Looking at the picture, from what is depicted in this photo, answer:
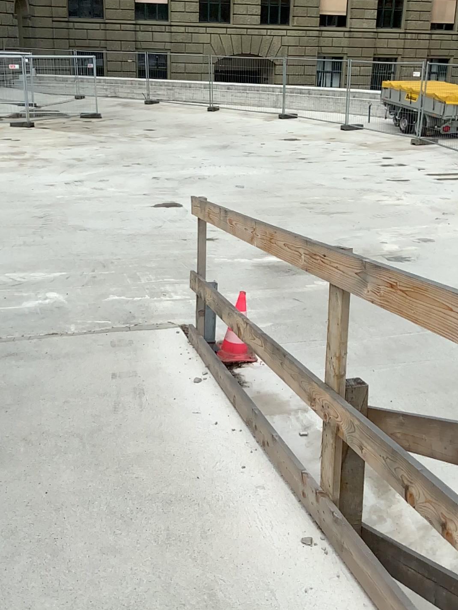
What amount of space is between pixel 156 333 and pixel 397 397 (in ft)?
5.77

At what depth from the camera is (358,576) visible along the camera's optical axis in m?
2.22

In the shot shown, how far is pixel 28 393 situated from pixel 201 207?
1467 millimetres

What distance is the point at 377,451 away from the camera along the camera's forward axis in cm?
206

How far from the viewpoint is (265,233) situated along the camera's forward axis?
118 inches

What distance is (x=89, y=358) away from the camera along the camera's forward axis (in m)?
4.52

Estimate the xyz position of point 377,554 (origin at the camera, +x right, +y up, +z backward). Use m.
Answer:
(0.49, -0.82, -2.29)

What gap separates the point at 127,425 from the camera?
3535 millimetres

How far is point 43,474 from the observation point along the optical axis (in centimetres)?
307

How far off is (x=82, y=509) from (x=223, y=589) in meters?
0.76

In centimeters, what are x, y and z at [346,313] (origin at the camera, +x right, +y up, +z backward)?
(40, -3, -233)

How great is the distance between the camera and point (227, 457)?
10.5ft

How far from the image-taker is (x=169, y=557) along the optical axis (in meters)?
2.46

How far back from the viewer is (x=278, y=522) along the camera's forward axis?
2670 mm

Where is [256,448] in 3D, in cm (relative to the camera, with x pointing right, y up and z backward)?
(13, -68, -327)
